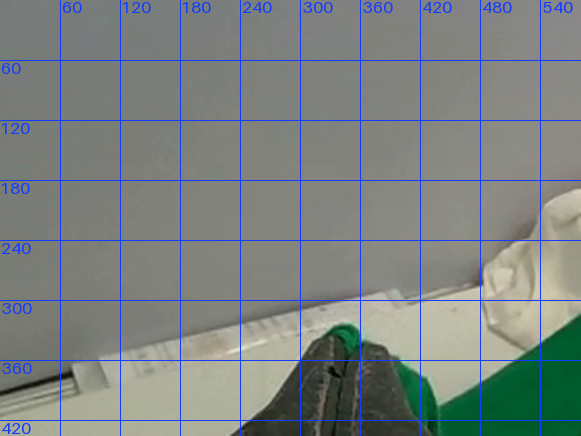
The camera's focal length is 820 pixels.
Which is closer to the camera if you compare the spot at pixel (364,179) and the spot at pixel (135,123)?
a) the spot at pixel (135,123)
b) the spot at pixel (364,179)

a) the spot at pixel (135,123)

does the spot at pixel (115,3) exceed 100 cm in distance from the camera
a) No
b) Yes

a) No

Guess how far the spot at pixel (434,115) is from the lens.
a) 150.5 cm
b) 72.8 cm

b) 72.8 cm

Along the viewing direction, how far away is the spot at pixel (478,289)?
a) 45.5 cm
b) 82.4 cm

b) 82.4 cm

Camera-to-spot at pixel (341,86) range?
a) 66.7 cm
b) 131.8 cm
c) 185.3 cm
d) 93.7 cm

a) 66.7 cm

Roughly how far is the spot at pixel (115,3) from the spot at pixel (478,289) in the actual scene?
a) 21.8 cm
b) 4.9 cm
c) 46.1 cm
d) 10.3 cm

c) 46.1 cm

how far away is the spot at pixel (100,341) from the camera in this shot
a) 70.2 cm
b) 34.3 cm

a) 70.2 cm

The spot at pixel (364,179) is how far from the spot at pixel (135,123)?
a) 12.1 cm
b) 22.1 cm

b) 22.1 cm

